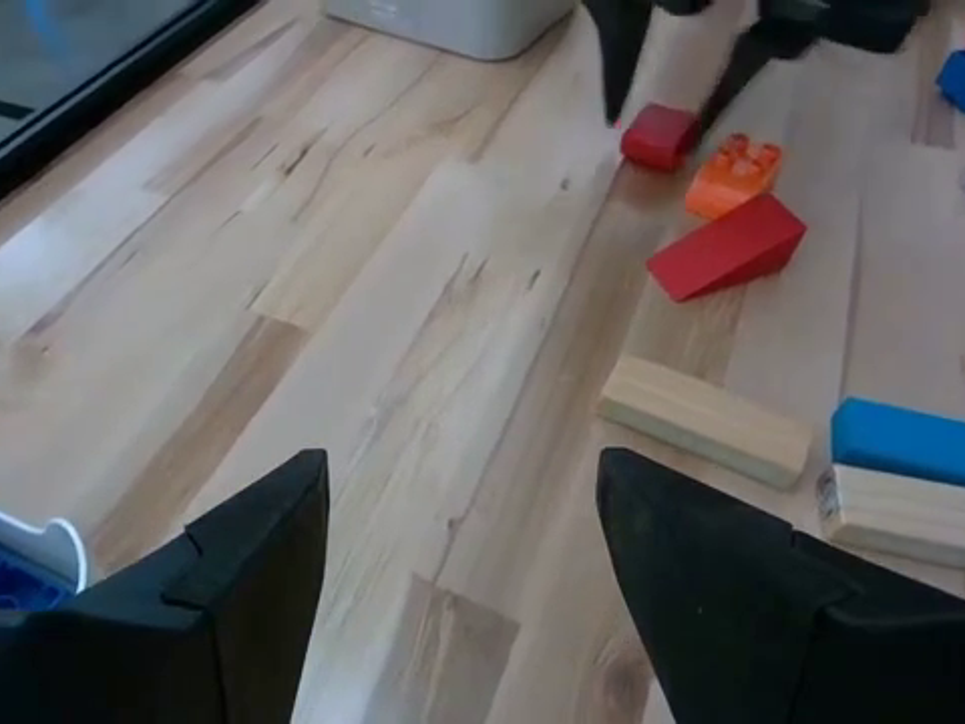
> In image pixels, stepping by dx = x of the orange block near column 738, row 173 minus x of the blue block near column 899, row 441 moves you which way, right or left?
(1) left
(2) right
1
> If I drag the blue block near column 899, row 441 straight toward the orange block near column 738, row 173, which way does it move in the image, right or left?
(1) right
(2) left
2
